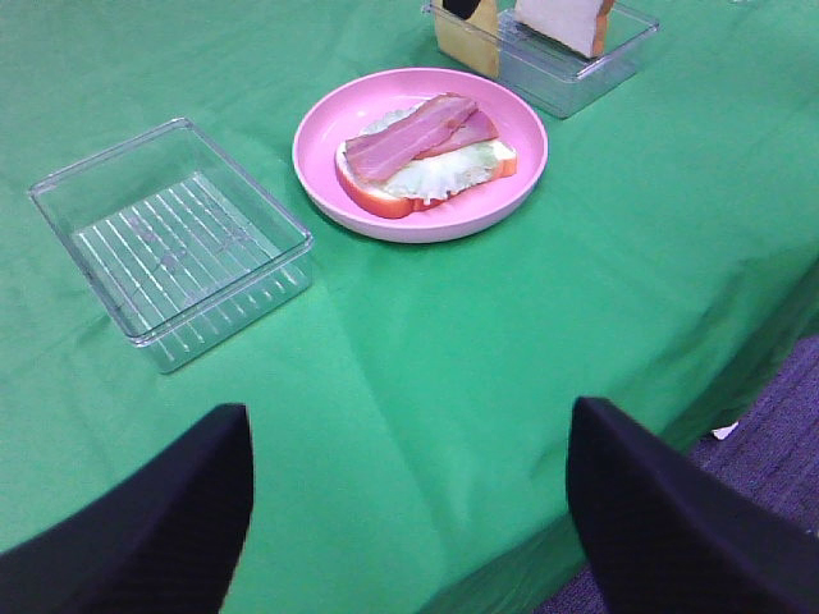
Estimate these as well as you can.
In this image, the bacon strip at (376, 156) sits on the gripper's left.
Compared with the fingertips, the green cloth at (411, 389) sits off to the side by 0.6 cm to the right.
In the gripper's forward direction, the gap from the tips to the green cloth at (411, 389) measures 25.3 cm.
